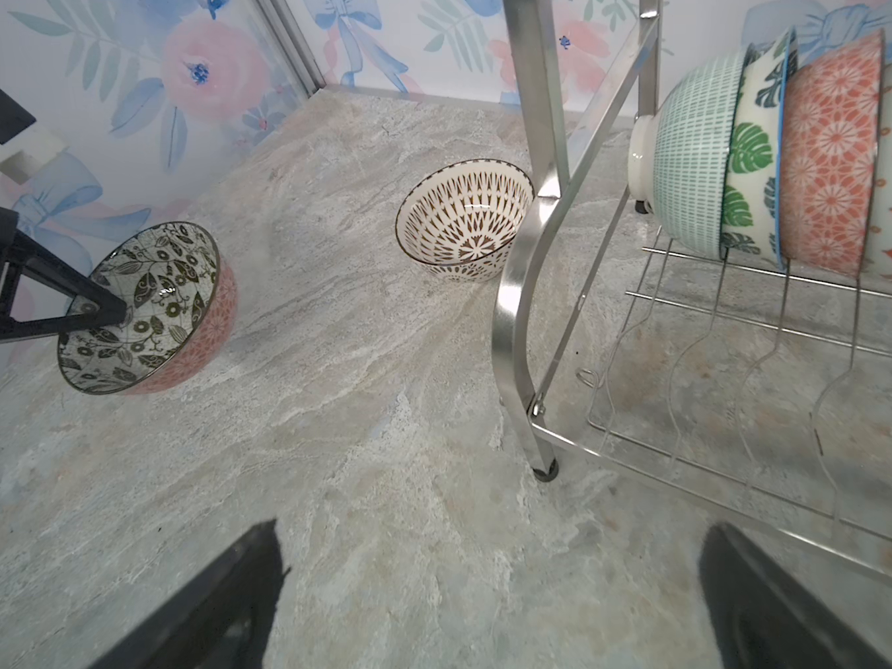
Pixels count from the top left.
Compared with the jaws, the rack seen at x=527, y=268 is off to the right.
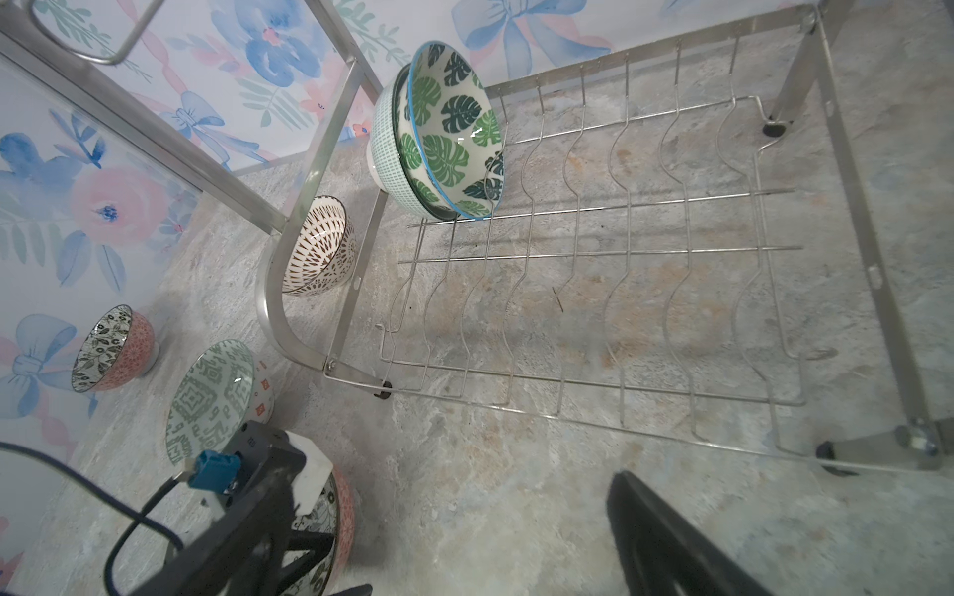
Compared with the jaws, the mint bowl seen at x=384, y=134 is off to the left.
